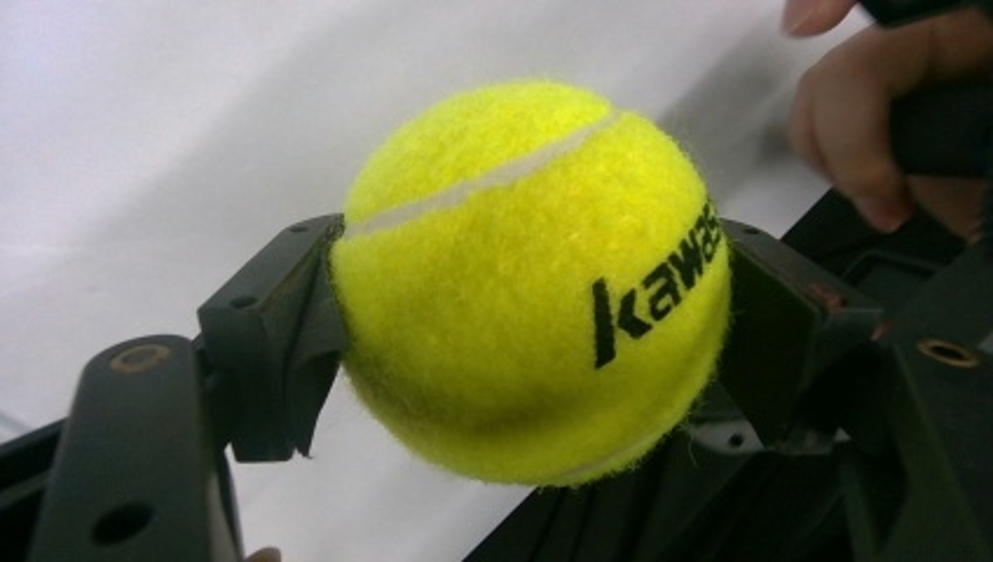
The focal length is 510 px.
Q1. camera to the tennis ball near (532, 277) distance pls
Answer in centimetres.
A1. It's 7.3cm away.

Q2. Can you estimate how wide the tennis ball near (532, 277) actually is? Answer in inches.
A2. Just about 2.6in.

